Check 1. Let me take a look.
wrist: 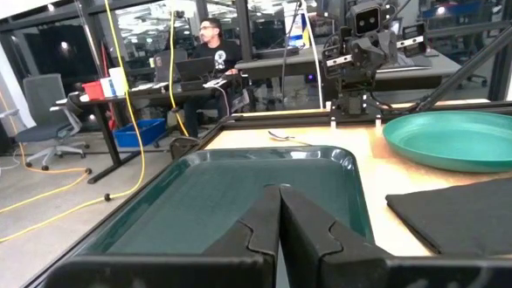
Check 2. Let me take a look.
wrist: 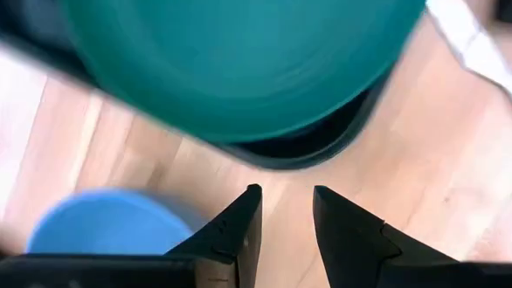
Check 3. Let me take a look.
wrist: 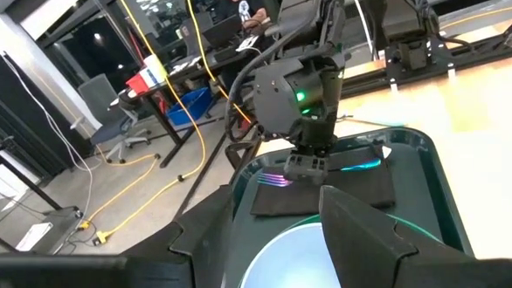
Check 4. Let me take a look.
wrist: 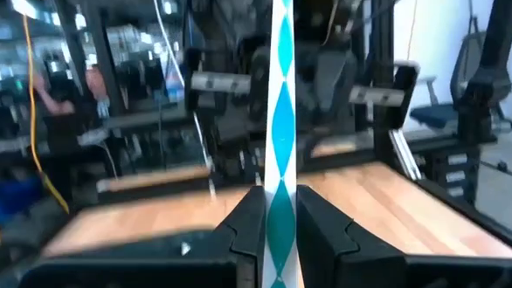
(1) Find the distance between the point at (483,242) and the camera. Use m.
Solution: 0.37 m
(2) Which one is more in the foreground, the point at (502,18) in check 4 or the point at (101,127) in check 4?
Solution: The point at (502,18) in check 4
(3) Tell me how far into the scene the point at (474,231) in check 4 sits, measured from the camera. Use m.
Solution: 0.39 m
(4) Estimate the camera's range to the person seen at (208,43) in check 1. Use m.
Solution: 2.61 m
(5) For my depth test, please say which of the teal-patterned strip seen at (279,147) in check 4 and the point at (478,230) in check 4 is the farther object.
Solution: The point at (478,230) in check 4
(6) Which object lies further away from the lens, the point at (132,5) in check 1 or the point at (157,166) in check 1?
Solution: The point at (132,5) in check 1
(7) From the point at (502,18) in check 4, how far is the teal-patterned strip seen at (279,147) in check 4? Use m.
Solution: 0.74 m
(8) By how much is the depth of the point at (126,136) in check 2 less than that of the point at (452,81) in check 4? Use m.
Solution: 2.30 m
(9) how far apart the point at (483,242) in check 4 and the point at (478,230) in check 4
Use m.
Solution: 0.03 m
